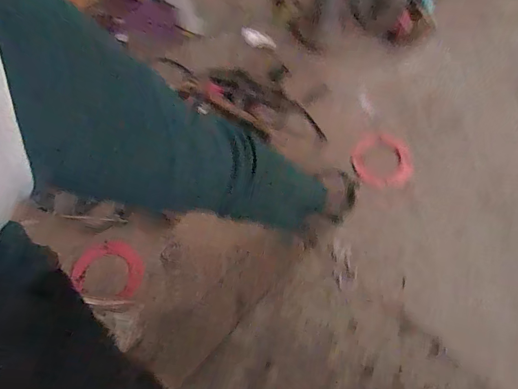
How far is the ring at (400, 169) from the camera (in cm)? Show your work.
Edge pixels: (350, 160), (412, 160)
Actual size ≈ 16.1 cm
Apparent size = 412 − 350 = 62 px
Focal length ≈ 310 px
Depth = focal length × actual size ÷ apparent size = 310 × 16.1 ÷ 62 = 80.5 cm
